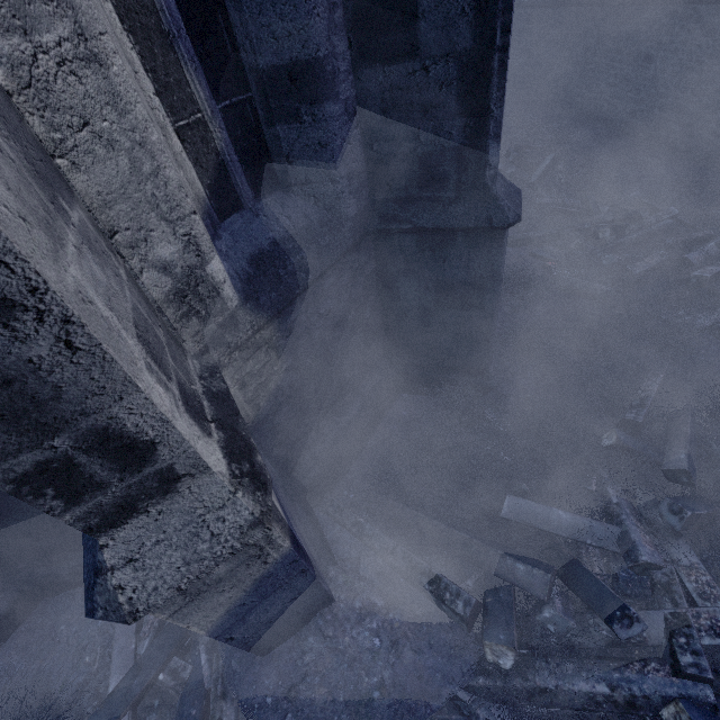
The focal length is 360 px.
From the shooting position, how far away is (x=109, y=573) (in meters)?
1.40

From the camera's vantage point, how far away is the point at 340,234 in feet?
10.5

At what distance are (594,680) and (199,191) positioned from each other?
13.9ft

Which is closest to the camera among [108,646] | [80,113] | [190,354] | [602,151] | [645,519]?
[80,113]

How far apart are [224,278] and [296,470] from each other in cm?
229

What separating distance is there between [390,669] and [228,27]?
455 centimetres

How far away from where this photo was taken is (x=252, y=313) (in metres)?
2.65

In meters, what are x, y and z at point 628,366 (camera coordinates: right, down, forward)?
(3.34, 0.08, 4.48)

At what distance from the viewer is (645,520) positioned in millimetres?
3125

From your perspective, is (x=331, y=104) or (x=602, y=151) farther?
(x=602, y=151)

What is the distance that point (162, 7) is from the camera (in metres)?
2.04

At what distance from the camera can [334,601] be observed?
291 cm

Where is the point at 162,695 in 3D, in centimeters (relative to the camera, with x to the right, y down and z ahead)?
(-164, 279, 300)

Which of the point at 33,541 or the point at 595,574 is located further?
the point at 33,541

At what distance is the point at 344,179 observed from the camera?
303 centimetres

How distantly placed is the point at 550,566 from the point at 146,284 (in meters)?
3.46

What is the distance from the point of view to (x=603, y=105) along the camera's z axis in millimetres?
10883

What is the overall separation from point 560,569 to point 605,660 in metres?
0.57

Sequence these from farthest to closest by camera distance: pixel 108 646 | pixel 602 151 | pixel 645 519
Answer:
1. pixel 602 151
2. pixel 108 646
3. pixel 645 519

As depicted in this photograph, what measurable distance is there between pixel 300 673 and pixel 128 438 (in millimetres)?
2409

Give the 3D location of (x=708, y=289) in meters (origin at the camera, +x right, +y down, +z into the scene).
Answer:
(4.81, -0.97, 4.98)

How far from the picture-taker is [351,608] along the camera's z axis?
2883 mm

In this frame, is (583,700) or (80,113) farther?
(583,700)
